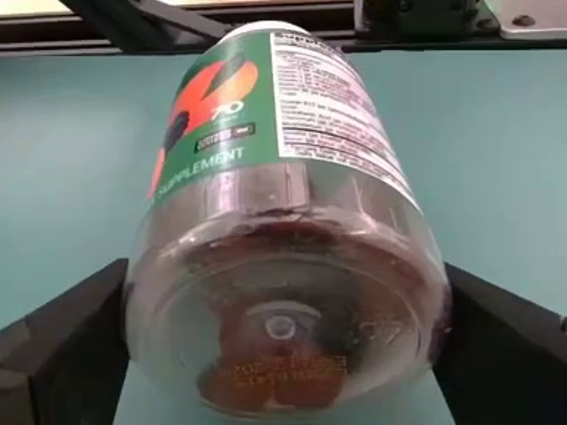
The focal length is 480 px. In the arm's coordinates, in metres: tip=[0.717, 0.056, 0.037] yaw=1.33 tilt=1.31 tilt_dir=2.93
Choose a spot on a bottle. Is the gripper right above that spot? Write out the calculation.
Bottle: pixel (287, 289)
Spot straight below the gripper: (270, 274)
Offset right in the picture: about 0.002 m
Offset up in the picture: about -0.025 m
Picture right, in the arm's axes = (cos(yaw), sin(yaw)) = (cos(1.33), sin(1.33)) = (0.238, 0.971)
Picture up, in the arm's axes = (-sin(yaw), cos(yaw)) = (-0.971, 0.238)
Move = offset right * picture right + offset up * picture up = 0.002 * (0.238, 0.971) + (-0.025) * (-0.971, 0.238) = (0.025, -0.004) m
Target = tip + move = (0.717, 0.056) + (0.025, -0.004) = (0.742, 0.052) m
Length of the move = sqrt(0.025^2 + (-0.004)^2) = 0.025 m
Lined up (within 0.02 m)? 0.025 >= 0.02, so no
